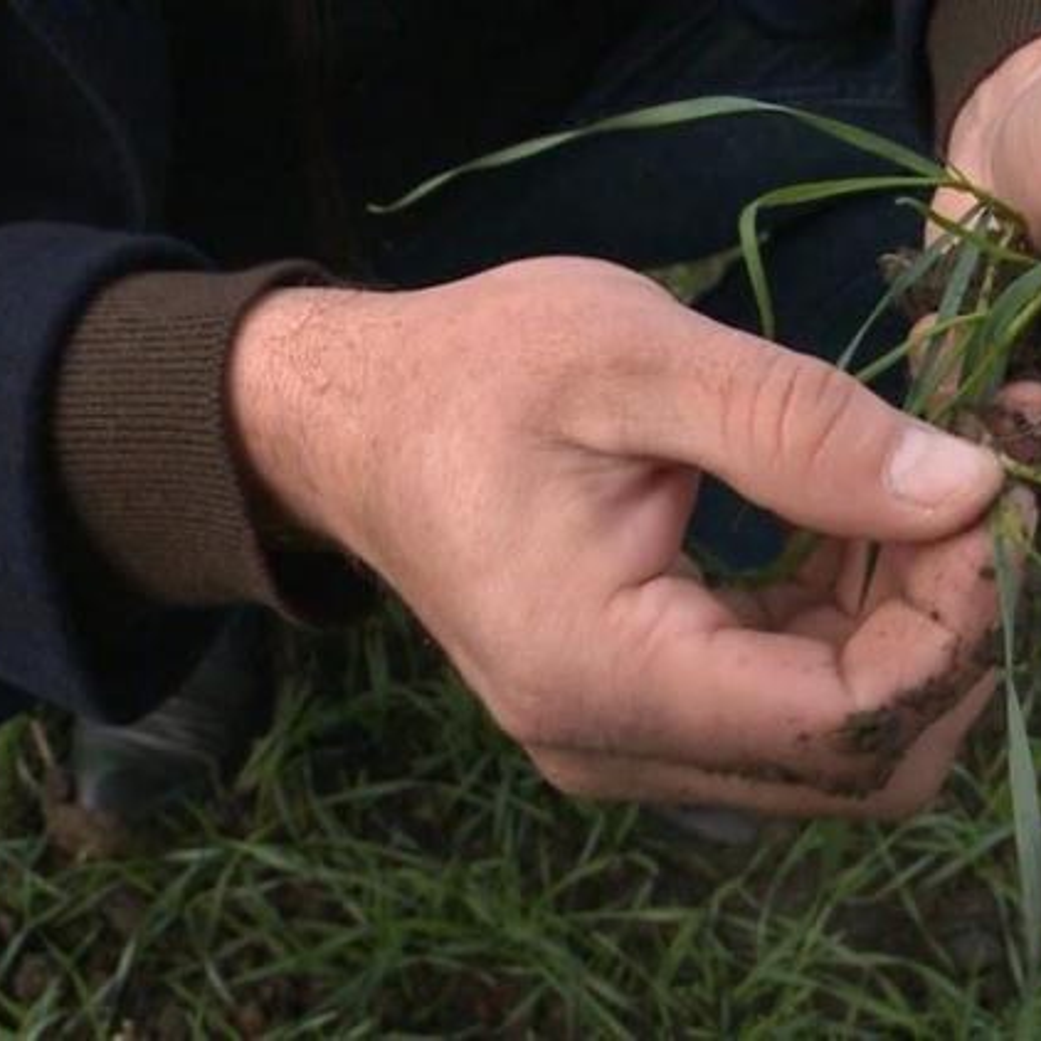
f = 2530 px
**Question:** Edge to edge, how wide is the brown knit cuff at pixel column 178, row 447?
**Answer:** 7.5 cm

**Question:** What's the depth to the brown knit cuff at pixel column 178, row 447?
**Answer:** 57.1 cm

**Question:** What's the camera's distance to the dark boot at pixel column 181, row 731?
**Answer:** 84.9 cm

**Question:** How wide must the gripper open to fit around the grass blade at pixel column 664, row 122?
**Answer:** 0.5 cm

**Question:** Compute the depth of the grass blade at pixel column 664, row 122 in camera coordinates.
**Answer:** 59.3 cm

